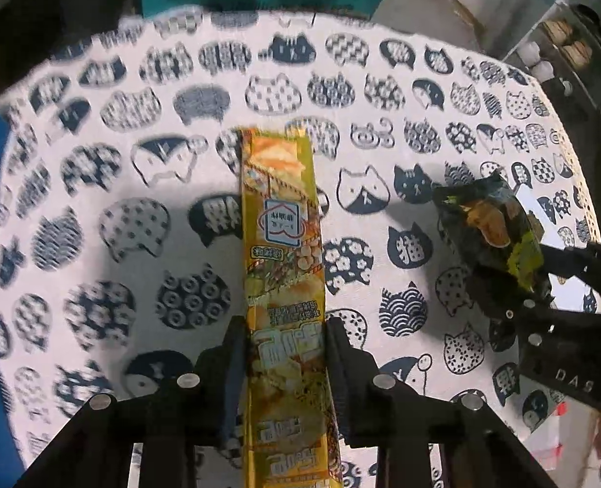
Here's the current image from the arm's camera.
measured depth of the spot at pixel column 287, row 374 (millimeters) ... 111
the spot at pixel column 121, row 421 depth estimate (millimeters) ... 60
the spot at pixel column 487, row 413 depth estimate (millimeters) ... 60
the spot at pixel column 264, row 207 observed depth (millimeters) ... 141
